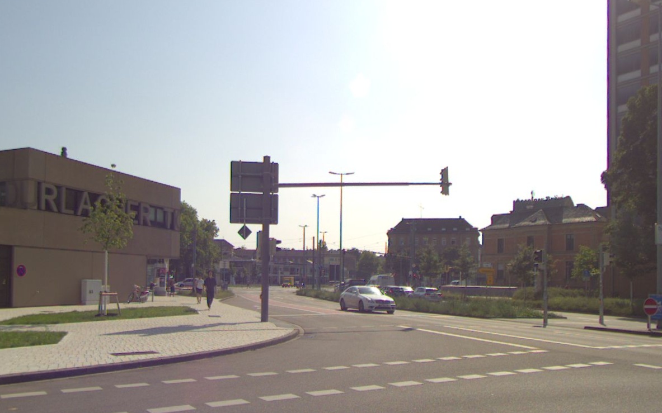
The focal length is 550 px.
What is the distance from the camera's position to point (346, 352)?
10993 mm

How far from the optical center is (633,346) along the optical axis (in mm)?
13392

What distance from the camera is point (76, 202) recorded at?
1135 inches

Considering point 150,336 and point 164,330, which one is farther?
point 164,330

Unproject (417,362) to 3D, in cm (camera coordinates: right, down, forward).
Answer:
(151, 264, 966)

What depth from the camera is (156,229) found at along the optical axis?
35293mm

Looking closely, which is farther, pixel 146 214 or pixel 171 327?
pixel 146 214

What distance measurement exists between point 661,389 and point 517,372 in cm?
192

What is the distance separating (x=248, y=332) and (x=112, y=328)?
4.20 meters

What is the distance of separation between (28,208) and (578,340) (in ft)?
79.0

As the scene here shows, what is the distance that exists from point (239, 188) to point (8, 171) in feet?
43.2

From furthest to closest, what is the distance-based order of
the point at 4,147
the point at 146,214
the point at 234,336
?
the point at 146,214 → the point at 4,147 → the point at 234,336

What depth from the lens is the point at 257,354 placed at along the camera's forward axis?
10.6 meters

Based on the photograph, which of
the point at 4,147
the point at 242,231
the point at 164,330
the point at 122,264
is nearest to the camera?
the point at 164,330

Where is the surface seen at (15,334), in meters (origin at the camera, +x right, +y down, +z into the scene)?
(-7.66, 2.96, 12.52)

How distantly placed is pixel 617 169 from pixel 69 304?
3930 cm

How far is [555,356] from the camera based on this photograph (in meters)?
11.0

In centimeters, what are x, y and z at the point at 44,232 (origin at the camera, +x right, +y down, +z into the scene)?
(-1446, 119, 2652)

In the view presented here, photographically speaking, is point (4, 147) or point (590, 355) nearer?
point (590, 355)

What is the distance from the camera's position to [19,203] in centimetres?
2554

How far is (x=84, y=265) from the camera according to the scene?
29.1m

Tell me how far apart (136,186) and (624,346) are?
28058 millimetres

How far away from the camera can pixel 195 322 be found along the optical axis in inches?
678
